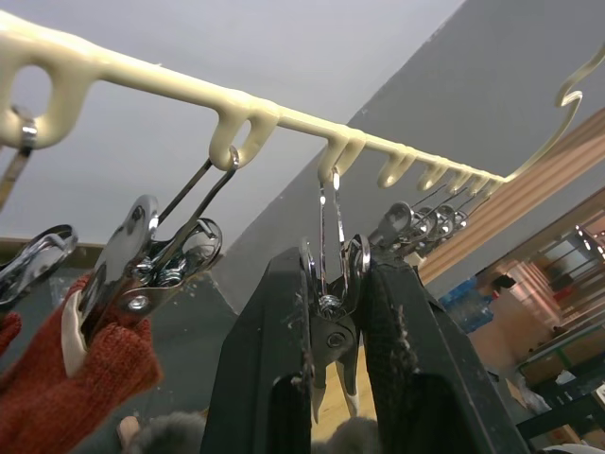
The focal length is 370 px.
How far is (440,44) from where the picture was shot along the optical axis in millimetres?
922

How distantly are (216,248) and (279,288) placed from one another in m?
0.02

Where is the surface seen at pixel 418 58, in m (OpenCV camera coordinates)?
(0.303, -0.428, 0.957)

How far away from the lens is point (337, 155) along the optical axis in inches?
4.63

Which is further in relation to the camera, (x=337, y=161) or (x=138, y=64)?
(x=337, y=161)

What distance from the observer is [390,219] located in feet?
0.44

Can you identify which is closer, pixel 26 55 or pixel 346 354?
pixel 26 55

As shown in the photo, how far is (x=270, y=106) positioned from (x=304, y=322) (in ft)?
0.16

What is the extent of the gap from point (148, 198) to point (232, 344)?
57mm

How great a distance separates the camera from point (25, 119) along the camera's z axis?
71mm

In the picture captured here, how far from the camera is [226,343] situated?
0.07 meters

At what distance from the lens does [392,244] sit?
134mm

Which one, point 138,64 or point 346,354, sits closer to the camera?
point 138,64

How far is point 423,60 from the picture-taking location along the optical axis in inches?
37.36

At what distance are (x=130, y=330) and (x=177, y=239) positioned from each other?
1.37 inches

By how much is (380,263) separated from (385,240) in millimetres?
50

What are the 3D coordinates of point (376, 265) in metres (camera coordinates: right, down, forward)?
(0.017, 0.009, 0.084)

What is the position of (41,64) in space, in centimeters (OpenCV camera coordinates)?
(-4.3, -2.6, 6.1)

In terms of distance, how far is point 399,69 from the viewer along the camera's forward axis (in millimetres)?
1014

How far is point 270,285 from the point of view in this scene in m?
0.08
